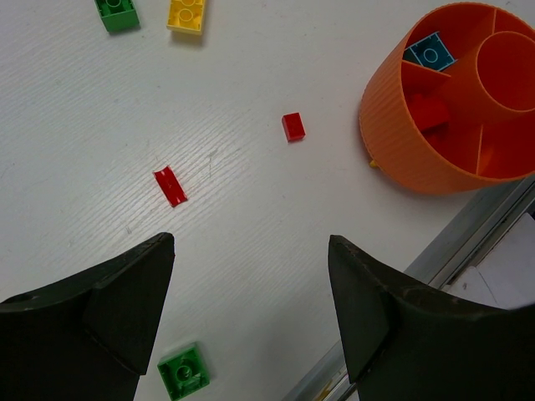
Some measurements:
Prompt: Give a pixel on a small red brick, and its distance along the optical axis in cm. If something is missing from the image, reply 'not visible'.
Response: (x=293, y=126), 31.6 centimeters

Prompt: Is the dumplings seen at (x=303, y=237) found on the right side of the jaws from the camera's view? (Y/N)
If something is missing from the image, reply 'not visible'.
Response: not visible

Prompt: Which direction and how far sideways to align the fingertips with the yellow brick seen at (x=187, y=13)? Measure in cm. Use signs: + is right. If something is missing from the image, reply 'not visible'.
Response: -6.5

